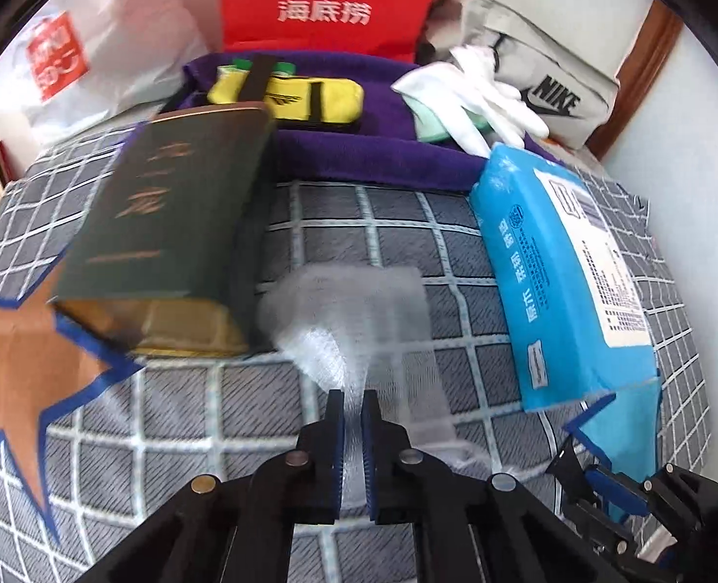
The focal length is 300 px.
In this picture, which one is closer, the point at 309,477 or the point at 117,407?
the point at 309,477

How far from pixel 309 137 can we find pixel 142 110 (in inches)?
9.57

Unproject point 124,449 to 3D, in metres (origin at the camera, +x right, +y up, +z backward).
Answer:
(-0.109, -0.070, -0.092)

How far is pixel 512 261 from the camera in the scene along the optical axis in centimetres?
15.7

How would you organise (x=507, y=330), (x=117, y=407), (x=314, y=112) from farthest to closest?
(x=314, y=112)
(x=507, y=330)
(x=117, y=407)

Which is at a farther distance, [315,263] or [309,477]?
[315,263]

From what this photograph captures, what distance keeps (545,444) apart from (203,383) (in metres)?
0.181

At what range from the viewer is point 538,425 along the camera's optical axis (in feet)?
0.439

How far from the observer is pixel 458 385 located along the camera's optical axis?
0.138m

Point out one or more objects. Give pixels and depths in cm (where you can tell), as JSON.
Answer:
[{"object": "white mesh bag", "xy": [355, 316]}, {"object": "purple towel", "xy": [380, 149], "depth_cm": 16.9}, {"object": "blue tissue pack", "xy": [565, 276], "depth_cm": 11.6}, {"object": "red paper bag", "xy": [326, 13]}, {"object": "dark green box", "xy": [169, 227], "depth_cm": 8.3}, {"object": "grey Nike bag", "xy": [550, 91]}]

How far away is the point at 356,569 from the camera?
0.287ft

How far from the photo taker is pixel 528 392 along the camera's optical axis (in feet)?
0.437

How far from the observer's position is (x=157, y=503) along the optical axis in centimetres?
8.3

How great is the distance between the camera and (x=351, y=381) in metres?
0.129

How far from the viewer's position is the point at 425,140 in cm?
22.3

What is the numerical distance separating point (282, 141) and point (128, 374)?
0.151 metres

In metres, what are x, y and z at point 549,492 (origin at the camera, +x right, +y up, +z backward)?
(0.109, -0.108, -0.113)

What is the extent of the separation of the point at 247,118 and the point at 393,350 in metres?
0.134
